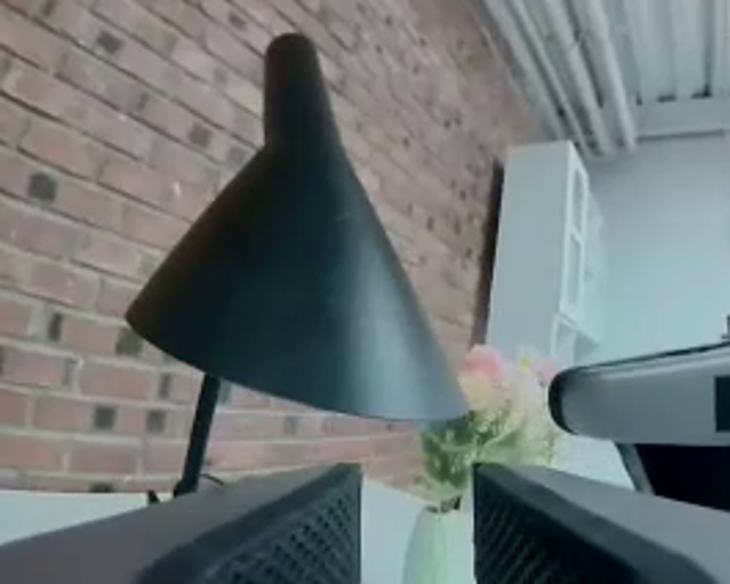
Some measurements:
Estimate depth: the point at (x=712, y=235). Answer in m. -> About 2.074 m.
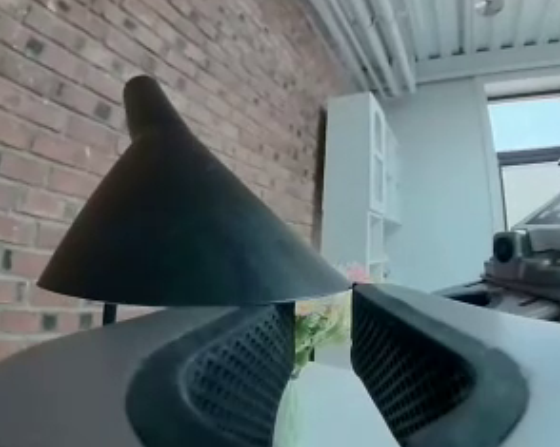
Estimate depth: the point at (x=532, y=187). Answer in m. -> About 2.205 m.
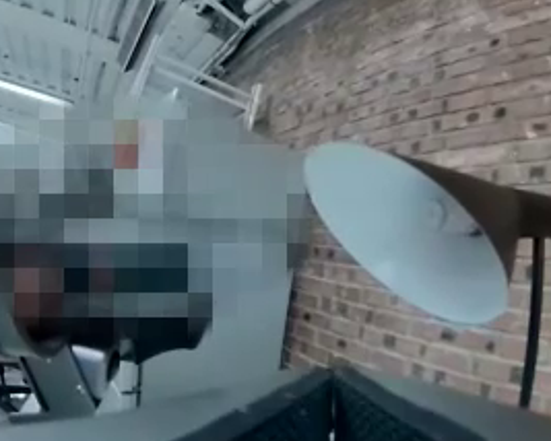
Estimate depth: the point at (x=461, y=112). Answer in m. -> About 0.753 m.
